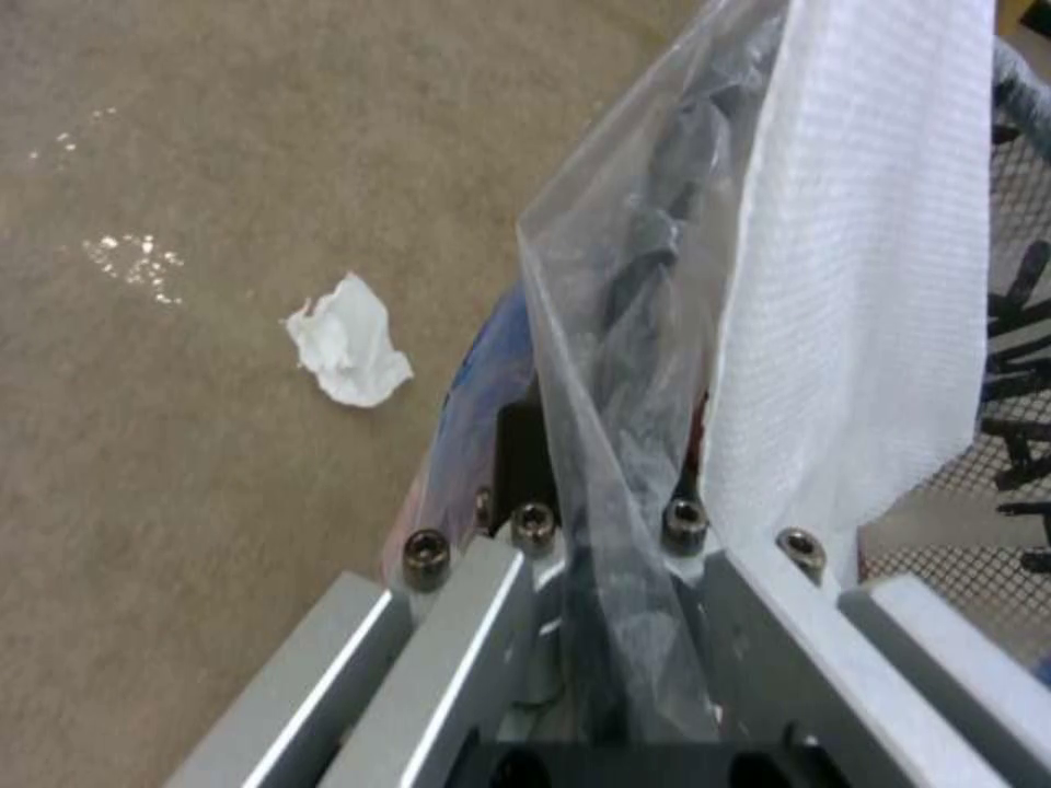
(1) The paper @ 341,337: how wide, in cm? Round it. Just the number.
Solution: 8
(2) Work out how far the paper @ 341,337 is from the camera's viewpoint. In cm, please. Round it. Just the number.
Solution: 48
